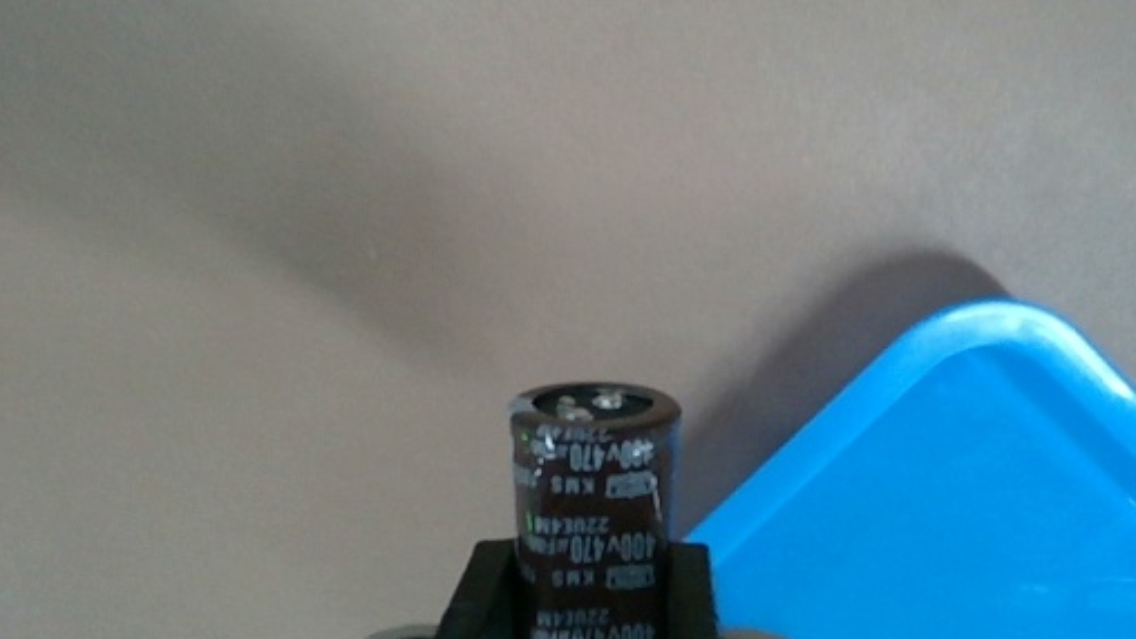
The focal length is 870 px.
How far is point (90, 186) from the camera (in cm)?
25.3
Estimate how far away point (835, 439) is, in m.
0.249
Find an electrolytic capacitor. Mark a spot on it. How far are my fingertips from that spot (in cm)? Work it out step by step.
Where the fingertips would meet: at (590, 623), depth ≈ 16.4 cm
Electrolytic capacitor: at (589, 566), depth ≈ 14.0 cm
Ahead = object depth - fingertip depth = 14.0 - 16.4 = -2.4 cm
Right of the fingertips ≈ 0.1 cm
Down from the fingertips ≈ -1.8 cm
Total distance = √(ahead² + right² + down²) = √((-2.4)² + 0.1² + (-1.8)²) = 3.0 cm
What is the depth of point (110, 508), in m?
0.287
